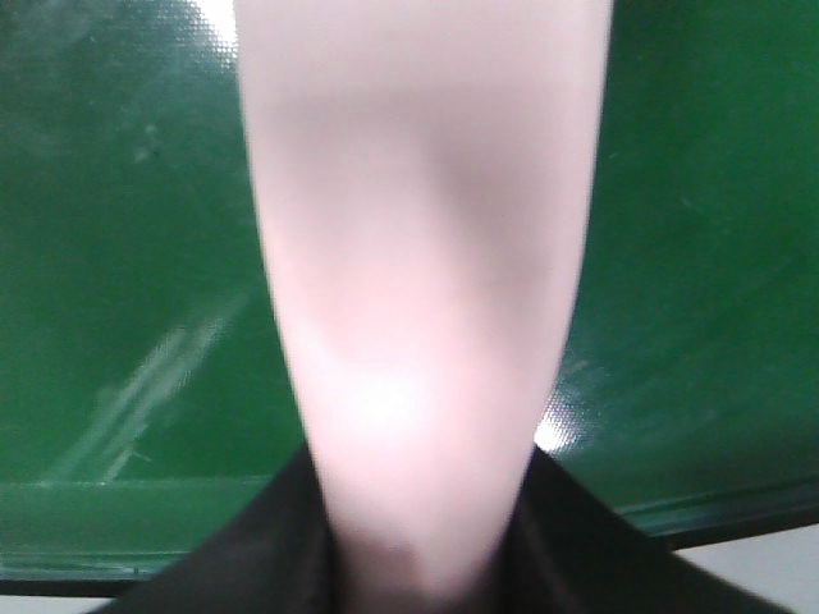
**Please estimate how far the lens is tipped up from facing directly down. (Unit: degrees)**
25 degrees

